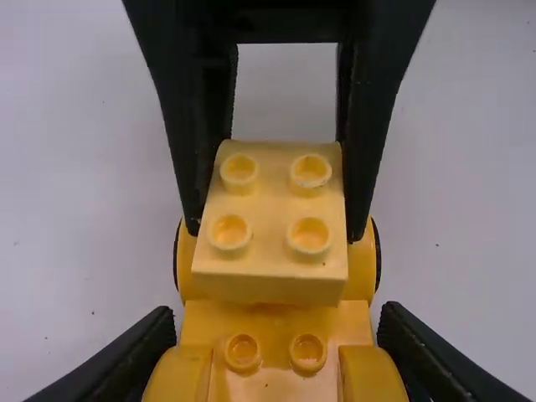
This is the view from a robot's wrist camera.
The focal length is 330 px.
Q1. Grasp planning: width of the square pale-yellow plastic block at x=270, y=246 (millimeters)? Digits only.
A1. 34

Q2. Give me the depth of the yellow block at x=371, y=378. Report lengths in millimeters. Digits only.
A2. 69

